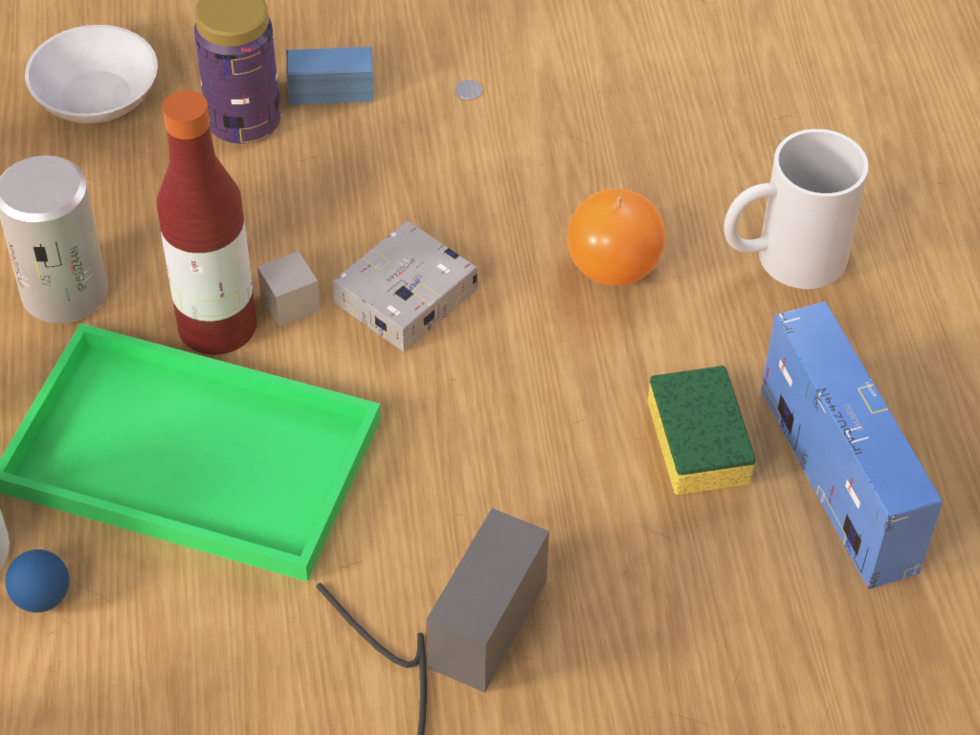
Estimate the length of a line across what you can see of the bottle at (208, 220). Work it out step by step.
Actual size ≈ 5.9 cm
Endpoints: (159, 228), (243, 216)
Apparent size = √((243 - 159)² + (228 - 216)²) = 85 px
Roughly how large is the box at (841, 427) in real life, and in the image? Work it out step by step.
Actual size ≈ 20.5 cm
Endpoints: (780, 314), (920, 573)
Apparent size = √((920 - 780)² + (573 - 314)²) = 294 px
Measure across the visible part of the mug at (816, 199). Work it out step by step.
Actual size ≈ 12.1 cm
Endpoints: (764, 269), (857, 144)
Apparent size = √((857 - 764)² + (269 - 144)²) = 156 px
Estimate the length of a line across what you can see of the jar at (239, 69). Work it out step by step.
Actual size ≈ 6.0 cm
Endpoints: (200, 74), (276, 66)
Apparent size = √((276 - 200)² + (74 - 66)²) = 76 px
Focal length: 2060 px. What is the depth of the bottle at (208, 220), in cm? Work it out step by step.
Depth = focal length · actual size / apparent size = 2060 · 5.9 / 85 = 143.0 cm
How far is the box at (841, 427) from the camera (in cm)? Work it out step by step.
Depth = focal length · actual size / apparent size = 2060 · 20.5 / 294 = 143.6 cm
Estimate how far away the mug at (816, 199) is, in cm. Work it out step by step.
Depth = focal length · actual size / apparent size = 2060 · 12.1 / 156 = 159.8 cm
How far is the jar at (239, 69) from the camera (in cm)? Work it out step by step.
Depth = focal length · actual size / apparent size = 2060 · 6.0 / 76 = 162.6 cm
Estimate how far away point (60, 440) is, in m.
1.495
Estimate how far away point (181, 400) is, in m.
1.519
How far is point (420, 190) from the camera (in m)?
1.657
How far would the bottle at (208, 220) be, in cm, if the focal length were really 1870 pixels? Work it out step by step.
Depth = focal length · actual size / apparent size = 1870 · 5.9 / 85 = 129.8 cm
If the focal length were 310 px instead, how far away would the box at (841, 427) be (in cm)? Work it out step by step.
Depth = focal length · actual size / apparent size = 310 · 20.5 / 294 = 21.6 cm
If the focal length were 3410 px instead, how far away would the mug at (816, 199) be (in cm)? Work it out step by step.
Depth = focal length · actual size / apparent size = 3410 · 12.1 / 156 = 264.5 cm
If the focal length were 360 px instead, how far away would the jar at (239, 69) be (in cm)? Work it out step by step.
Depth = focal length · actual size / apparent size = 360 · 6.0 / 76 = 28.4 cm
